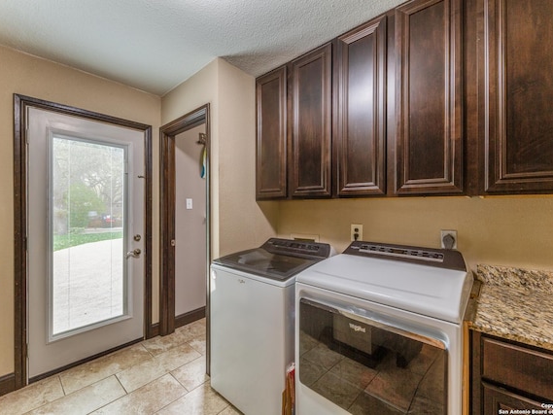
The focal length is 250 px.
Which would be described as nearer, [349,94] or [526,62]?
[526,62]

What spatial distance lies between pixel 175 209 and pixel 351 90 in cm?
193

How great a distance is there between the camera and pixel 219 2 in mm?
1334

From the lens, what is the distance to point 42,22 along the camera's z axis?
4.77 feet

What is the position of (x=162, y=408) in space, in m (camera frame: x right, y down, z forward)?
(-0.73, 1.28, 1.59)

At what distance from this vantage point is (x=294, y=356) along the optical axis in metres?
1.37

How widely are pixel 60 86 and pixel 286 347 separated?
2.44m

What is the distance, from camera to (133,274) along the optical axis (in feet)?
7.53

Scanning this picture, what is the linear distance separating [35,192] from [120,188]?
0.56 meters

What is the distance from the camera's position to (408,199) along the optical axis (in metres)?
1.63

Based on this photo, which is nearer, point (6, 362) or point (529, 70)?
point (529, 70)

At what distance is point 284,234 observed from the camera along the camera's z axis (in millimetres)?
2280

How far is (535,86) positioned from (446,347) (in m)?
1.08

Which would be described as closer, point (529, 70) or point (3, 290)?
point (529, 70)

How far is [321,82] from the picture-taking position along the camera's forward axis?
1.65 meters

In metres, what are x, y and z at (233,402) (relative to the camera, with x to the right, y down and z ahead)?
(-0.28, 1.25, 1.61)

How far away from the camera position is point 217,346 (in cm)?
172

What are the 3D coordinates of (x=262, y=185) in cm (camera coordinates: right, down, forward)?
(-11, -18, 201)

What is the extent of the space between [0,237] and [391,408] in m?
2.48

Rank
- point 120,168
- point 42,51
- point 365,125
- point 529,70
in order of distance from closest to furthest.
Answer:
1. point 529,70
2. point 365,125
3. point 42,51
4. point 120,168

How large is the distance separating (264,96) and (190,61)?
61 cm

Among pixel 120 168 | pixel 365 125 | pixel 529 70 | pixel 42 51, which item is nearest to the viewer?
pixel 529 70

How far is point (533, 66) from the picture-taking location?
1039 millimetres
